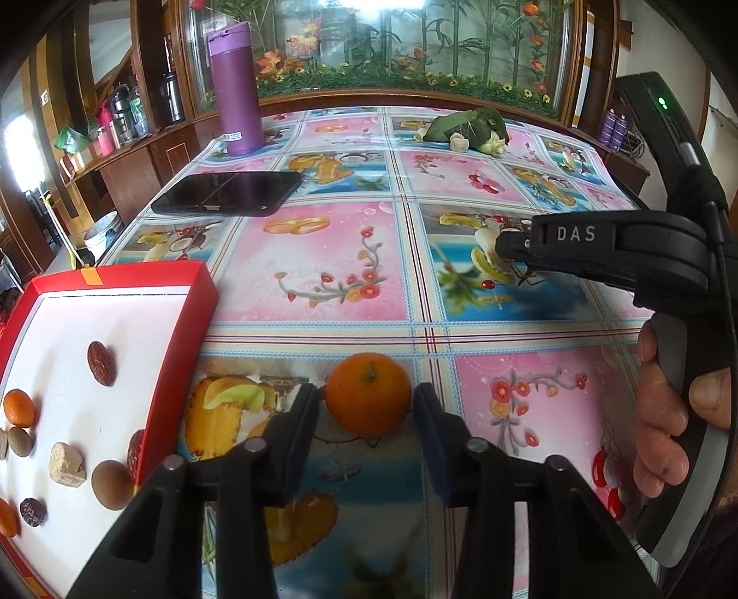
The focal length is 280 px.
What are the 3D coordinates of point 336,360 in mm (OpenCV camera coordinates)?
(-14, 21, 141)

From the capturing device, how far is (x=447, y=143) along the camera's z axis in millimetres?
357

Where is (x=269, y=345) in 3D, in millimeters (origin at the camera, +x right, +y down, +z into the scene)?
(-51, 15, 146)

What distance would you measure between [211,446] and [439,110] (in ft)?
1.92

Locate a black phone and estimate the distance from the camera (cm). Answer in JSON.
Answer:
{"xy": [229, 194], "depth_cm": 23.6}

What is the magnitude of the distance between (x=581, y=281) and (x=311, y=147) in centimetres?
36.4

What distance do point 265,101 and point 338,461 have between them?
1.31m

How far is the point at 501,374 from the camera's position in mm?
134

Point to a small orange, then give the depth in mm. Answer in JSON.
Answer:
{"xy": [367, 393], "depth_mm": 104}

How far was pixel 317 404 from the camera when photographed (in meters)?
0.11

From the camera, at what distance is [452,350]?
143 millimetres

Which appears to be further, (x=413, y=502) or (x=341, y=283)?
(x=341, y=283)

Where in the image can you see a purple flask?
(235, 87)

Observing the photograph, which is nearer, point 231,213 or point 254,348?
point 254,348

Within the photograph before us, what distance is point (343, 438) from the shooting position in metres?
0.12

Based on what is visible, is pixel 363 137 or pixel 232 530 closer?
pixel 232 530

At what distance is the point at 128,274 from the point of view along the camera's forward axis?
14.7 cm

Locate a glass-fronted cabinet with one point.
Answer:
(392,41)

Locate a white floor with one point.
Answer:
[69,392]

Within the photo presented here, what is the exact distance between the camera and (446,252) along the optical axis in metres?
0.19

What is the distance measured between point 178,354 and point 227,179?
228 millimetres

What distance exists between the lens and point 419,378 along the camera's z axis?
134 millimetres
